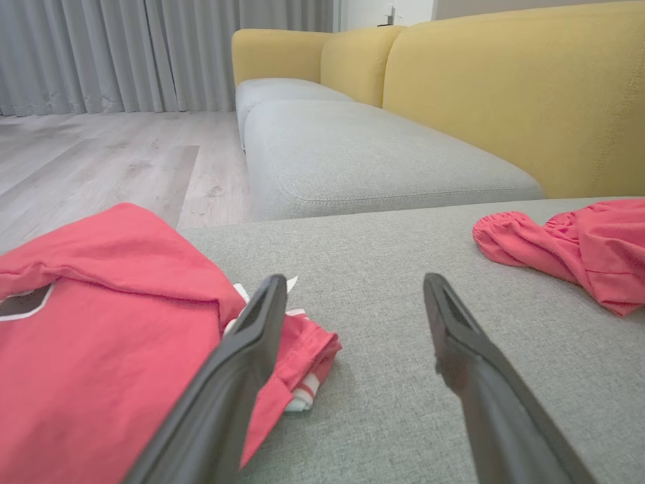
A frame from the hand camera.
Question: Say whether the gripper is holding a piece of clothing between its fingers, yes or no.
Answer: No, the gripper's fingers are open with nothing held between them.

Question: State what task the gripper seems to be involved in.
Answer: Picking up or folding clothes

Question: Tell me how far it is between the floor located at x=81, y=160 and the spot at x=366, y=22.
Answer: It's about 2.02 m.

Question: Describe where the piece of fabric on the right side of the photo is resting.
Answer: The red fabric on the right is lying on the grey seat of the sofa.

